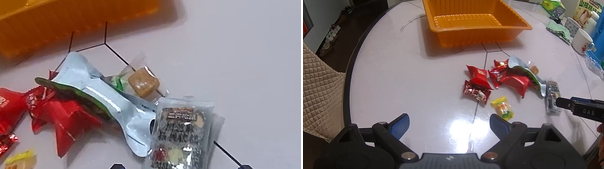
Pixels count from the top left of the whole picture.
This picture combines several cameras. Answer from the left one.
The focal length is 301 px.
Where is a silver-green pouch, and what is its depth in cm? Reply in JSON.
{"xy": [101, 95], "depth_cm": 22.6}
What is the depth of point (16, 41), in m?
0.336
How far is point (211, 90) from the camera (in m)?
0.255
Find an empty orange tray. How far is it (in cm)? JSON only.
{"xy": [85, 10], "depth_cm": 32.1}
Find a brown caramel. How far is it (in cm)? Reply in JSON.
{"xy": [143, 83], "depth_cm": 24.7}
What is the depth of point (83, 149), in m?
0.238
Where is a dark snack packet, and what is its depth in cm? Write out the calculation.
Location: (178, 143)
Edges: (150, 152), (210, 163)
Size in the image = √((210 − 150)² + (163 − 152)²) = 61 px
Real size ≈ 4.1 cm
Depth = focal length × real size ÷ size in the image = 301 × 4.1 ÷ 61 = 20.2 cm
